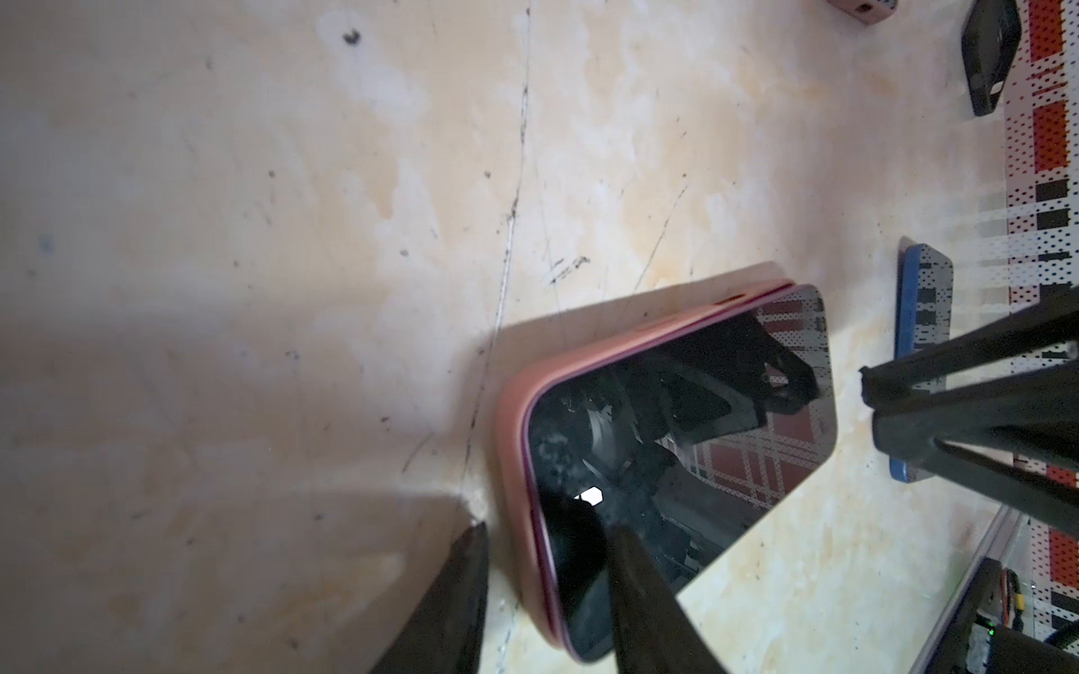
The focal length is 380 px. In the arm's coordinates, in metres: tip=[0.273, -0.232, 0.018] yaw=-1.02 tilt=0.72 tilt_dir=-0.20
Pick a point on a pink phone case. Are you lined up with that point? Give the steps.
Pink phone case: pixel (571, 363)
Where the gripper would land, going straight down: (543, 553)
Gap right in the picture ≈ 0.008 m
Gap up in the picture ≈ 0.044 m
Picture right, in the arm's axes = (cos(yaw), sin(yaw)) = (cos(-1.02), sin(-1.02)) = (0.523, -0.852)
Picture up, in the arm's axes = (-sin(yaw), cos(yaw)) = (0.852, 0.523)
Move = gap right * picture right + gap up * picture up = 0.008 * (0.523, -0.852) + 0.044 * (0.852, 0.523) = (0.042, 0.016) m
New position = tip + move = (0.273, -0.232) + (0.042, 0.016) = (0.315, -0.216) m
Length of the move = sqrt(0.042^2 + 0.016^2) = 0.045 m
Lined up (within 0.02 m)? 0.045 >= 0.02, so no
